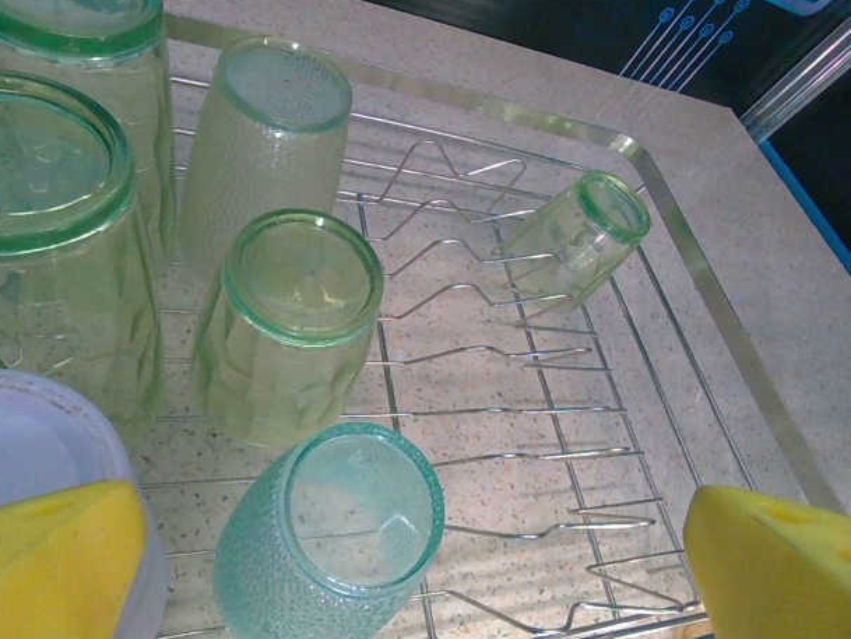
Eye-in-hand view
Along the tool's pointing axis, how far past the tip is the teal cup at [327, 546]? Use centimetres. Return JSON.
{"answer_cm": 3.8}
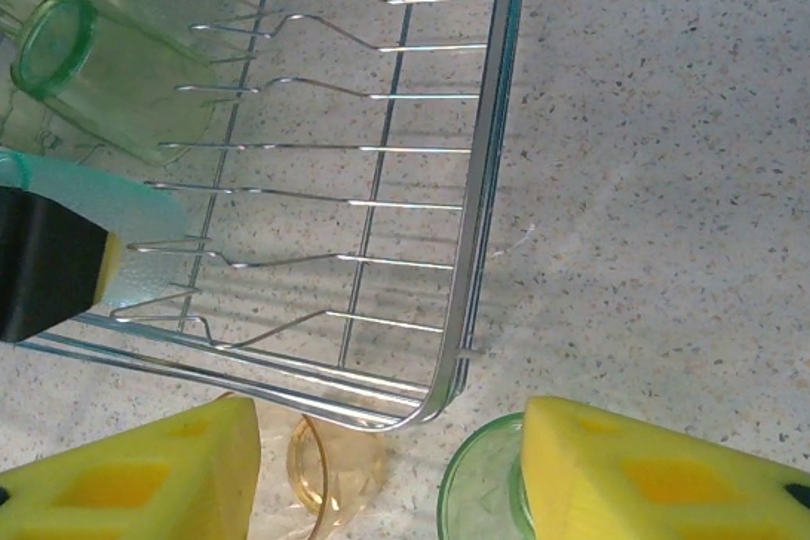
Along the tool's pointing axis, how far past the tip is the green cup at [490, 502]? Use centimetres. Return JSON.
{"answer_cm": 6.5}
